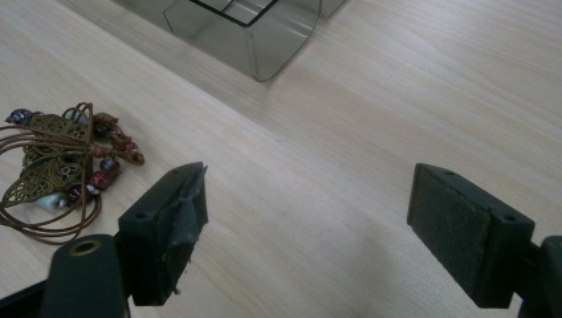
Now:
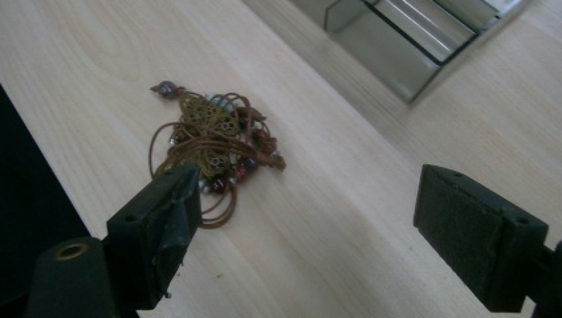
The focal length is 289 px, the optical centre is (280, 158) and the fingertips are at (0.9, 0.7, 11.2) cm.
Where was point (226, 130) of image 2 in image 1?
[77, 138]
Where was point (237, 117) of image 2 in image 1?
[91, 125]
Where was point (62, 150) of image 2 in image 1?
out of view
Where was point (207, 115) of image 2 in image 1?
[57, 130]
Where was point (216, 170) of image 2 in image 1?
[68, 179]
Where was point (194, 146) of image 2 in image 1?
[44, 161]
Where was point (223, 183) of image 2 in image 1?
[80, 192]
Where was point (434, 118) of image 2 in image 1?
[291, 90]
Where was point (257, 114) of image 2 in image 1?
[109, 117]
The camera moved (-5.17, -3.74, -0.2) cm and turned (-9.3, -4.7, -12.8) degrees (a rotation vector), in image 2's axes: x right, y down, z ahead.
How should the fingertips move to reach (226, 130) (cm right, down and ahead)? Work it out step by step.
Match in image 1: (77, 138)
Lens distortion: small
Without the rotation = (77, 138) rotated by (9.3, 4.7, 12.8) degrees = (118, 51)
Disparity in x = 118 - 226 = -108 px
Pixels from centre = 118 - 280 = -162 px
Depth = (focal length * move right - pixels from centre * move ahead) / disparity = (289 * (-5.17) - (-162) * (-0.2)) / (-108) = (-1494.13 - 32.4) / (-108) = -1526.53 / (-108) = 14.1 cm
Right of the camera = (x - centre x) * depth / focal length = (226 - 280) * 14.1 / 289 = -2.6 cm
Down from the camera = (y - centre y) * depth / focal length = (130 - 158) * 14.1 / 289 = -1.4 cm
From the fingertips = (right, down, depth) - fingertips = (-2.6, -1.4, 14.1) - (0.9, 0.7, 11.2) = (-3.5, -2.1, 2.9) cm
Between the fingers? no
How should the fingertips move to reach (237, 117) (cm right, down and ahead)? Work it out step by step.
Match in image 1: (91, 125)
Lens distortion: small
Without the rotation = (91, 125) rotated by (9.3, 4.7, 12.8) degrees = (133, 40)
Disparity in x = 133 - 237 = -104 px
Pixels from centre = 133 - 280 = -147 px
Depth = (focal length * move right - pixels from centre * move ahead) / disparity = (289 * (-5.17) - (-147) * (-0.2)) / (-104) = (-1494.13 - 29.4) / (-104) = -1523.53 / (-104) = 14.6 cm
Right of the camera = (x - centre x) * depth / focal length = (237 - 280) * 14.6 / 289 = -2.2 cm
Down from the camera = (y - centre y) * depth / focal length = (117 - 158) * 14.6 / 289 = -2.1 cm
From the fingertips = (right, down, depth) - fingertips = (-2.2, -2.1, 14.6) - (0.9, 0.7, 11.2) = (-3.1, -2.8, 3.4) cm
Between the fingers? no
